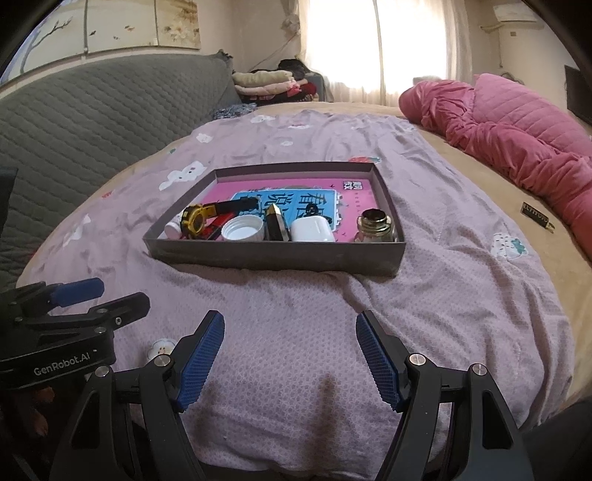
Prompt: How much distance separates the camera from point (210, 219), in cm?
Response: 29.5 centimetres

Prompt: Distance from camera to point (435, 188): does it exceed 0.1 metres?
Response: yep

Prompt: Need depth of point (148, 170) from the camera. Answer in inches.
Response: 21.6 inches

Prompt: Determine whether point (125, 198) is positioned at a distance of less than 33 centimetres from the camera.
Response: nope

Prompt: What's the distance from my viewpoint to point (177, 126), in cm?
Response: 96.0 centimetres

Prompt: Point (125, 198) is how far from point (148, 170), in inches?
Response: 6.7 inches

